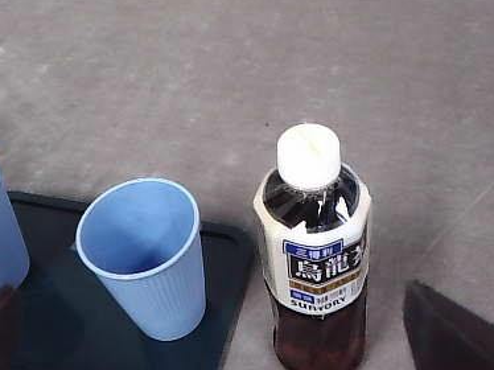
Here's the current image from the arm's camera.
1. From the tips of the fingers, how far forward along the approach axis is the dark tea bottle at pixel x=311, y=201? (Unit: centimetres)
roughly 16.4 centimetres
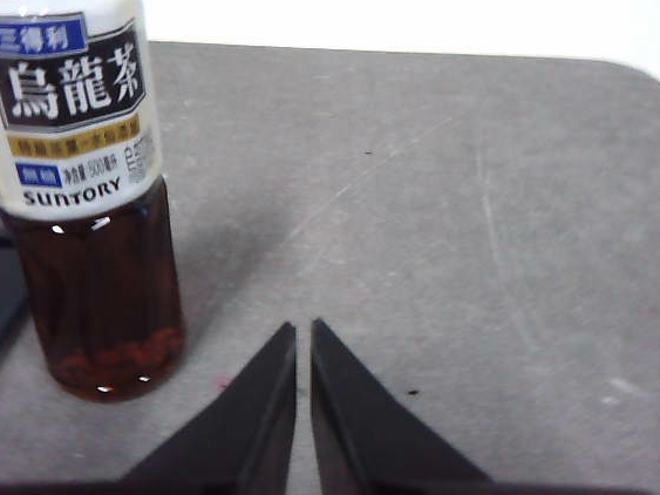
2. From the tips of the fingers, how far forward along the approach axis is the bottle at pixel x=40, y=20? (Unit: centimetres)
roughly 5.3 centimetres
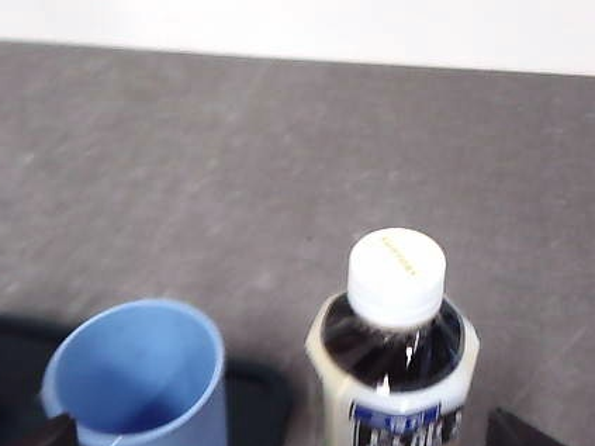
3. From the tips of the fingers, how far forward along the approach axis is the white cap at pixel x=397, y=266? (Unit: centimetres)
roughly 8.1 centimetres
